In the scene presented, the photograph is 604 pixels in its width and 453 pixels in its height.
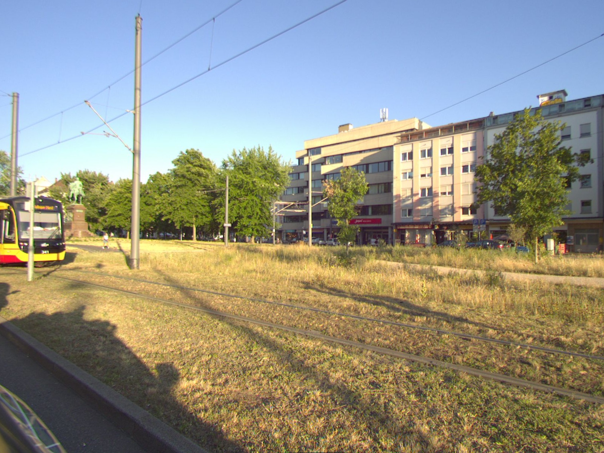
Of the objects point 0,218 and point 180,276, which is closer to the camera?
point 180,276

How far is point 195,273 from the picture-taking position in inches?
625

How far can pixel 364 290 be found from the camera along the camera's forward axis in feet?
35.4

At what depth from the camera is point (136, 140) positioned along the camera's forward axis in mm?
17477

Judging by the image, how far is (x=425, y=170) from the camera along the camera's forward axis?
5692cm

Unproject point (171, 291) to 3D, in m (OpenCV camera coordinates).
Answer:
(-3.60, 1.77, 10.68)

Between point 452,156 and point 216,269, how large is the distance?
150 ft

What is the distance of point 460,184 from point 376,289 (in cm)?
4733

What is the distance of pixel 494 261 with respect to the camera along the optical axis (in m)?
18.3

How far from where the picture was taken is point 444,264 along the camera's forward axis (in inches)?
769

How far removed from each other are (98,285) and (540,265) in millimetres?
17273

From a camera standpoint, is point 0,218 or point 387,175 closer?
point 0,218

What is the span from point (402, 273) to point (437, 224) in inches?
1733

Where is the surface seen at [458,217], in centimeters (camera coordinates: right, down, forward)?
(2250, -127, 5306)

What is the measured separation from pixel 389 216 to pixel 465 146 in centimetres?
1904

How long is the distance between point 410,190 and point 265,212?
2353 cm

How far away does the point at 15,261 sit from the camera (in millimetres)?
18314

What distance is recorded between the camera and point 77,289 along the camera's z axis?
35.5 ft

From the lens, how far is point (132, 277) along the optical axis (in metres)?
14.9

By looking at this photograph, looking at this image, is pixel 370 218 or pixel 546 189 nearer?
pixel 546 189

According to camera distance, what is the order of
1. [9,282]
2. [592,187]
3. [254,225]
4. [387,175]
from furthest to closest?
1. [387,175]
2. [254,225]
3. [592,187]
4. [9,282]

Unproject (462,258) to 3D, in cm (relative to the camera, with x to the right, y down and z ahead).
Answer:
(863, 165, 1984)

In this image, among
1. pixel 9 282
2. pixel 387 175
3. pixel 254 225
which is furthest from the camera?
pixel 387 175
